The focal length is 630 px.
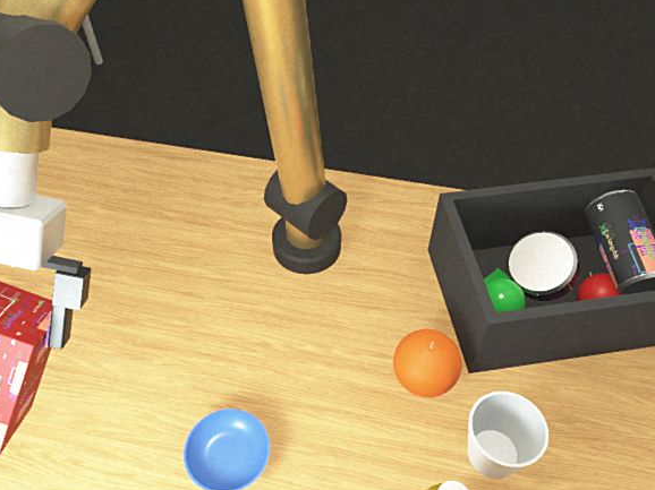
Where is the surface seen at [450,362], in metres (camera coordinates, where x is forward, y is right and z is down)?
(0.727, 0.142, 0.136)

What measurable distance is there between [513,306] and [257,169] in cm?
46.8

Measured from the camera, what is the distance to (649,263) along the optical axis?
749 mm

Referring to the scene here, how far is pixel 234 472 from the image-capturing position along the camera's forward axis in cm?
71.0

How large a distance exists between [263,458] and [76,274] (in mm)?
314

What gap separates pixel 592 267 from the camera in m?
0.893

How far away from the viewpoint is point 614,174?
0.843 meters

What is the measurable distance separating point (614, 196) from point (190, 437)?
0.594 m

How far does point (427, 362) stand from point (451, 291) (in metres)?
0.133

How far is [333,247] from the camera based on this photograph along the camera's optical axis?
873 millimetres

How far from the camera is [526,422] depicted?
2.304 feet

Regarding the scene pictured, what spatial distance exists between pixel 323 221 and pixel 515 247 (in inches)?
9.76

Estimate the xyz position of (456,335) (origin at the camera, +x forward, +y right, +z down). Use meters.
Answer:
(0.826, 0.169, 0.119)

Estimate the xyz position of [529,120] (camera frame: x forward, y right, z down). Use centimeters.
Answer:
(208.6, 66.7, -41.1)

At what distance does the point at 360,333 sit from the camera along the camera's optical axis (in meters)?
0.828

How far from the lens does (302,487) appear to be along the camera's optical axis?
70.5 centimetres

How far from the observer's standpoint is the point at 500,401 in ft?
2.307
